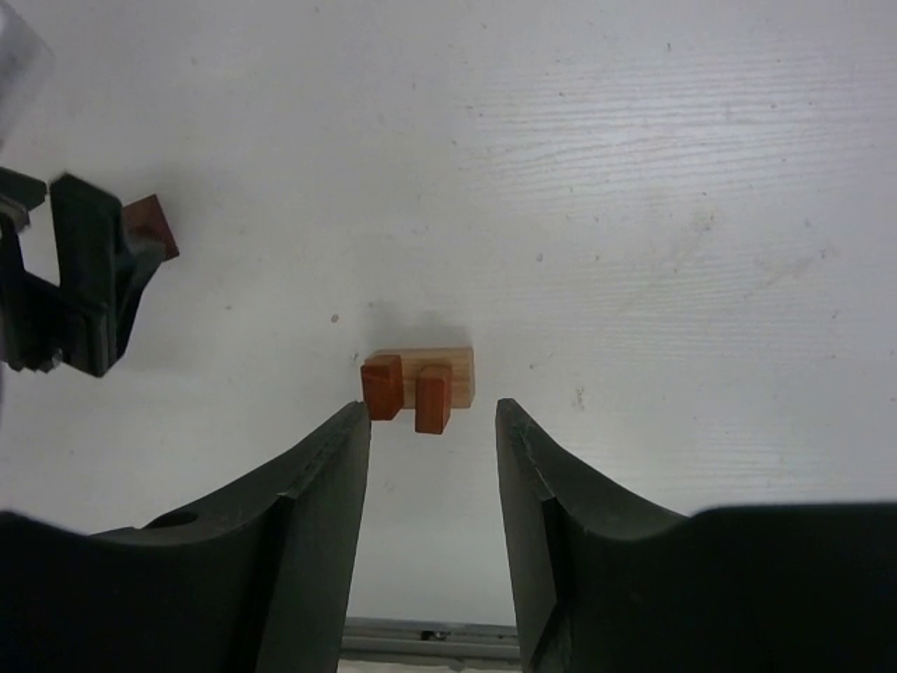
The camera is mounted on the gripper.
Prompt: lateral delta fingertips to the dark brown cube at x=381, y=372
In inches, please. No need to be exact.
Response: Left 1 inch.

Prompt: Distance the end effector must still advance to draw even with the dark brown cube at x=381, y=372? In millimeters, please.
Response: 89 millimeters.

